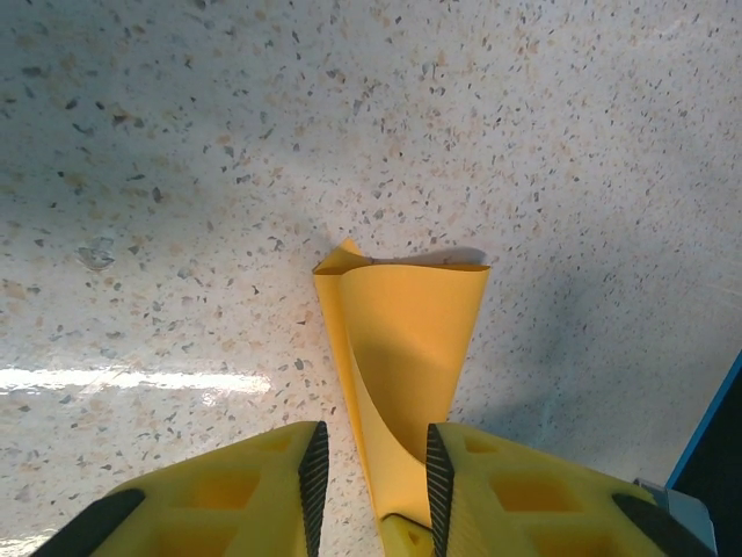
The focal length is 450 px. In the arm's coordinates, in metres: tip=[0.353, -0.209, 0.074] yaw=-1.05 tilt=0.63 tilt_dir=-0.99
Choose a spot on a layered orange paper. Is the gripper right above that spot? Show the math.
Layered orange paper: at (398, 319)
Going straight down, the gripper lands at: (256, 317)
Error right in the picture ≈ 0.052 m
Error up in the picture ≈ -0.016 m
Picture right, in the arm's axes = (cos(yaw), sin(yaw)) = (cos(-1.05), sin(-1.05)) = (0.498, -0.867)
Picture up, in the arm's axes = (-sin(yaw), cos(yaw)) = (0.867, 0.498)
Move = error right × picture right + error up × picture up = 0.052 × (0.498, -0.867) + (-0.016) × (0.867, 0.498) = (0.012, -0.053) m
Goal = tip + move = (0.353, -0.209) + (0.012, -0.053) = (0.365, -0.262) m
Length of the move = √(0.012² + (-0.053)²) = 0.054 m
Lined up (within 0.02 m)? 0.054 ≥ 0.02, so no
